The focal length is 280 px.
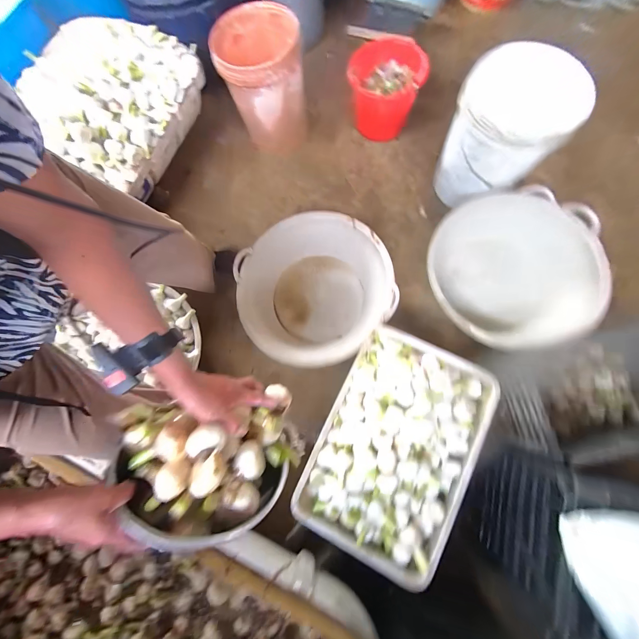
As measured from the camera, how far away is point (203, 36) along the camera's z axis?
1.24 m

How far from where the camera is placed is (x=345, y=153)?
1260 millimetres

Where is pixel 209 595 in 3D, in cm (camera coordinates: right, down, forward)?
(-27.8, 69.7, 70.4)

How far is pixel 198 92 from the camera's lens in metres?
1.16

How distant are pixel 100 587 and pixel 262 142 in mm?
1616

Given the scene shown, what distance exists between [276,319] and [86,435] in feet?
2.10

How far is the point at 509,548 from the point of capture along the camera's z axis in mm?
699

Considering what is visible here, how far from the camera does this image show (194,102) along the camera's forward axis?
111.6 centimetres

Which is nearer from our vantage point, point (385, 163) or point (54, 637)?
point (54, 637)

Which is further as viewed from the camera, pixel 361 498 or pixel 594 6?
pixel 594 6

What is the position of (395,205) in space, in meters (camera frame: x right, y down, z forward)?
(0.314, -0.469, 1.160)

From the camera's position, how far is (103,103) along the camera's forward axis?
3.321 feet

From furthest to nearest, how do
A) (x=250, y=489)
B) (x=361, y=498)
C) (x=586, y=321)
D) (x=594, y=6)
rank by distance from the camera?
(x=594, y=6), (x=586, y=321), (x=361, y=498), (x=250, y=489)

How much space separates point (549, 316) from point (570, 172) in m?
0.61

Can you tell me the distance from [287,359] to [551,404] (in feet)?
2.92

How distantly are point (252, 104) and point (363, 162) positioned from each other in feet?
1.61

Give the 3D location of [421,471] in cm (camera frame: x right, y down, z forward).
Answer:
(24.8, 37.1, 67.8)

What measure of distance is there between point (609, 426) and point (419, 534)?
0.70m

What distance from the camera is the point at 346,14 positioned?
1.34 metres

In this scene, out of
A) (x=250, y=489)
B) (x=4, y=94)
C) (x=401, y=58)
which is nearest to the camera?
(x=4, y=94)

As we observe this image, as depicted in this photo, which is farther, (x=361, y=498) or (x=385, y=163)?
(x=385, y=163)

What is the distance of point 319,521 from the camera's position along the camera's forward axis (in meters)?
0.69

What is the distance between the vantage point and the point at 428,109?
117.9cm
